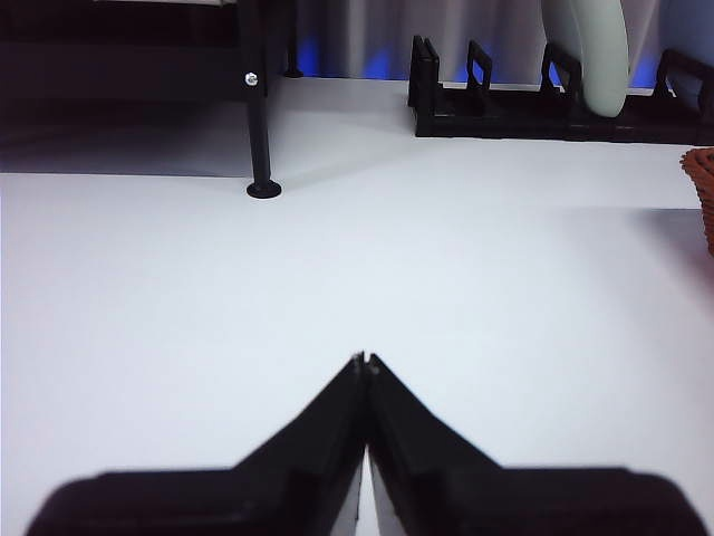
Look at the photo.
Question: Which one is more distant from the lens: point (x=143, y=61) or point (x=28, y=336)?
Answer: Point (x=143, y=61).

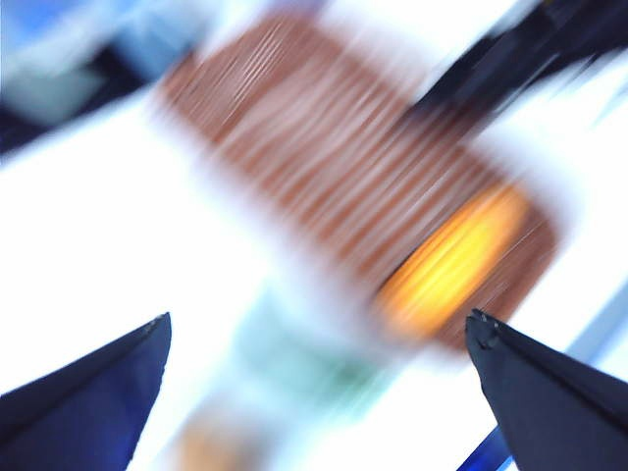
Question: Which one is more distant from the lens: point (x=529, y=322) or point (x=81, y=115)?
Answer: Point (x=81, y=115).

